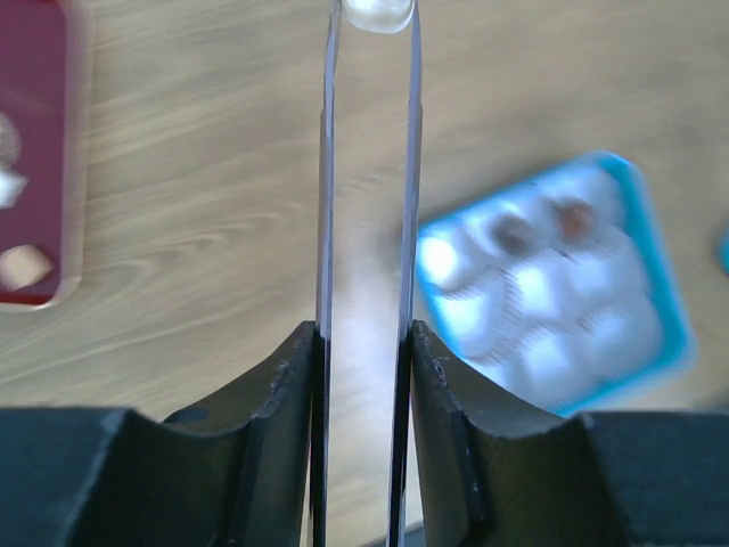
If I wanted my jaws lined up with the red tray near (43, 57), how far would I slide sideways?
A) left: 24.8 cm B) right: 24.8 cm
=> A
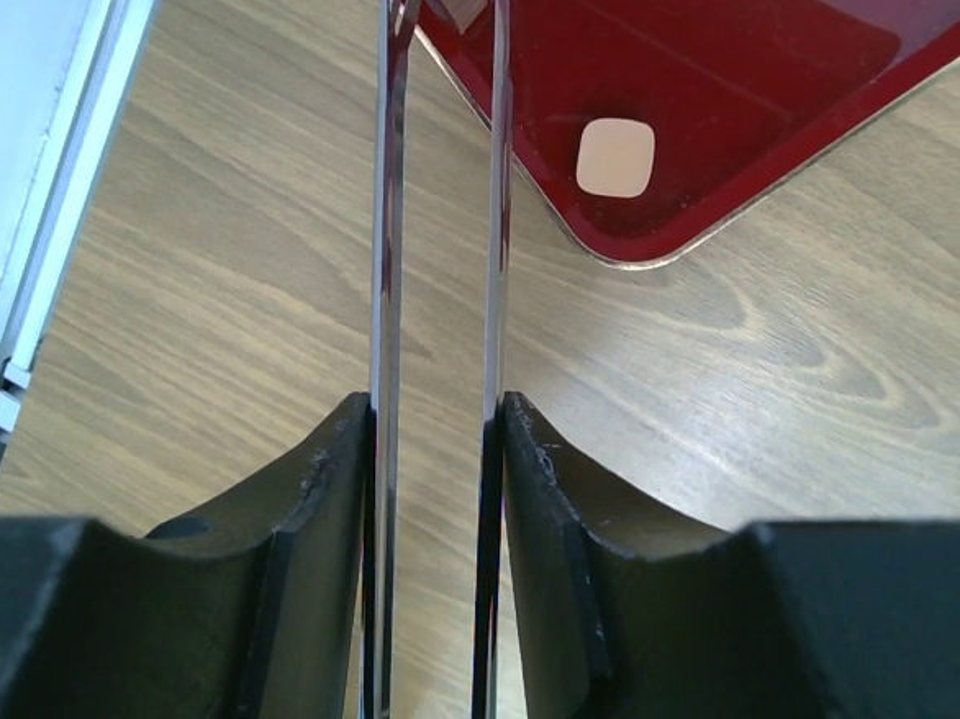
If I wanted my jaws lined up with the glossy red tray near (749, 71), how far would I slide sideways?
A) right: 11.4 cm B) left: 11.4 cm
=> A
